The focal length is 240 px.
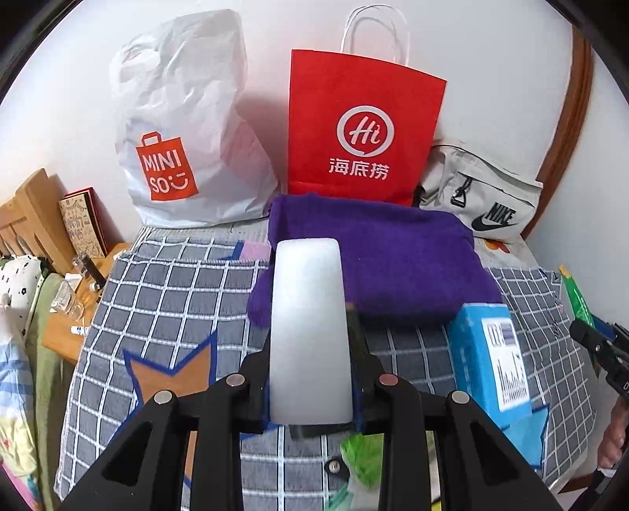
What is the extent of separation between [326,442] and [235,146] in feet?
1.168

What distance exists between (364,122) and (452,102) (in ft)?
0.842

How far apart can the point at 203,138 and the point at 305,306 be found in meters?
0.250

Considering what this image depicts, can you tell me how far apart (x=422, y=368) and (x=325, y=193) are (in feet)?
1.016

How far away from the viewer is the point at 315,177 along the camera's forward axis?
37.7cm

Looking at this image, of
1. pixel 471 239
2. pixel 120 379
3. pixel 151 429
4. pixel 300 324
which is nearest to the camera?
pixel 151 429

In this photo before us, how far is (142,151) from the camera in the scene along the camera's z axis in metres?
0.230

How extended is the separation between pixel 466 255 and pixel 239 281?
0.366 metres

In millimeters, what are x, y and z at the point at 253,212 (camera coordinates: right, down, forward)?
(-90, -96, 365)

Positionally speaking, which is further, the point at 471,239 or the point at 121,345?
the point at 471,239

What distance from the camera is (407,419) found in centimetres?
5.7

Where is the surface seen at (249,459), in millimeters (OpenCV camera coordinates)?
(-59, 180, 178)

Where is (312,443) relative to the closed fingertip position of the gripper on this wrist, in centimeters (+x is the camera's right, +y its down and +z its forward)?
(0.2, 13.3, 6.5)

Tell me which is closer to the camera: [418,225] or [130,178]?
[130,178]

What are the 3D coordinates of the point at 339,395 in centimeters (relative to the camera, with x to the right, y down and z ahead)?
(1.1, 4.5, 8.1)

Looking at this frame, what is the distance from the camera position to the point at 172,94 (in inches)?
7.15

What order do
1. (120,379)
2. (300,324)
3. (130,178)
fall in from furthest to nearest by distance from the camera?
1. (130,178)
2. (120,379)
3. (300,324)

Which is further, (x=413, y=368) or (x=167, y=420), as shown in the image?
(x=413, y=368)

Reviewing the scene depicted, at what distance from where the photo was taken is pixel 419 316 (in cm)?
26.8

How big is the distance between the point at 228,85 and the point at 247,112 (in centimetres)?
18.9

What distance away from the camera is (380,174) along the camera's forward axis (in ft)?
1.192

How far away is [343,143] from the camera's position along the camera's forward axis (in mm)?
325

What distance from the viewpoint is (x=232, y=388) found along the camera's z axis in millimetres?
72

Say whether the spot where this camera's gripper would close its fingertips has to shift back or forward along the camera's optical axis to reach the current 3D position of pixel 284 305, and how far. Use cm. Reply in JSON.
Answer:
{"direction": "back", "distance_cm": 3.6}

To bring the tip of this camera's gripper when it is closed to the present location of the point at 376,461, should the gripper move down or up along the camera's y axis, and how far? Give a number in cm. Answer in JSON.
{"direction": "down", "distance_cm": 12.3}

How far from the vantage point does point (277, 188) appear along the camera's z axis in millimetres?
405

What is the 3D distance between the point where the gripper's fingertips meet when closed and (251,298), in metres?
0.143
